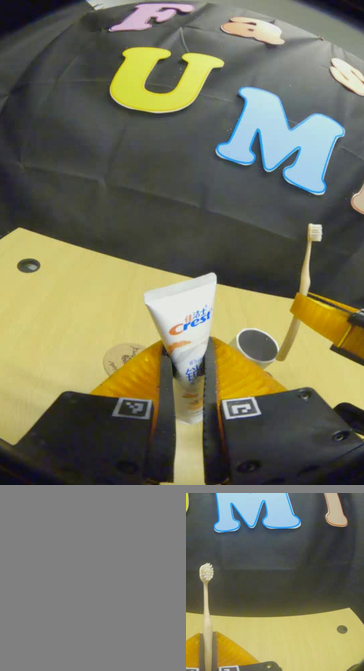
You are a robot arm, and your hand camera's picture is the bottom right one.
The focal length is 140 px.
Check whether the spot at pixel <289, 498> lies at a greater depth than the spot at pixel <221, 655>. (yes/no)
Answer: Yes.
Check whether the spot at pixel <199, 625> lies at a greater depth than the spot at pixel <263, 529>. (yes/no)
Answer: No.
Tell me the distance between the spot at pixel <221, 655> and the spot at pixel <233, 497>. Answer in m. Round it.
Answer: 0.57 metres.
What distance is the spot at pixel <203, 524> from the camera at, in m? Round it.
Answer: 0.44 metres.
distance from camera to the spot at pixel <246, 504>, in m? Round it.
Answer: 0.44 metres.
